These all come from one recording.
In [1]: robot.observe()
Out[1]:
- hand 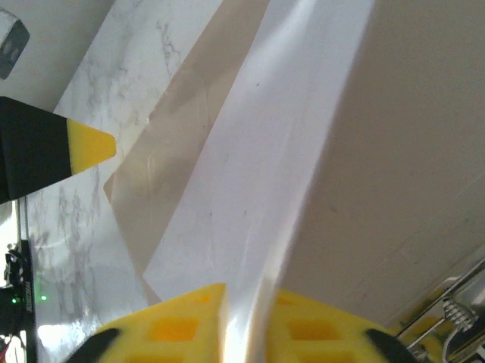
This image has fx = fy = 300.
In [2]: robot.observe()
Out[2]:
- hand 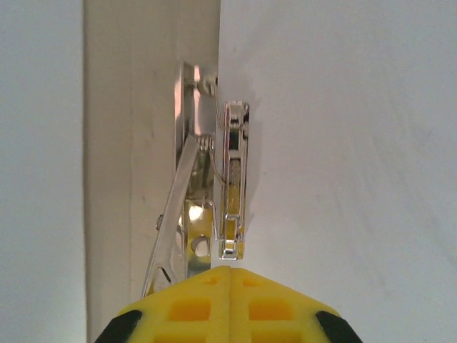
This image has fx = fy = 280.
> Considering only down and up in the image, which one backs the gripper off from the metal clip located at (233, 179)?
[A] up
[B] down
B
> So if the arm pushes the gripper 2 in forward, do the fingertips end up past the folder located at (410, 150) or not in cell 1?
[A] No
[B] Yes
A
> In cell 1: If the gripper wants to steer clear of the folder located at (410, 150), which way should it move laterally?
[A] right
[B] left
B
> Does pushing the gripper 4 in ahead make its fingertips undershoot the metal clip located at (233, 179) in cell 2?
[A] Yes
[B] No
B
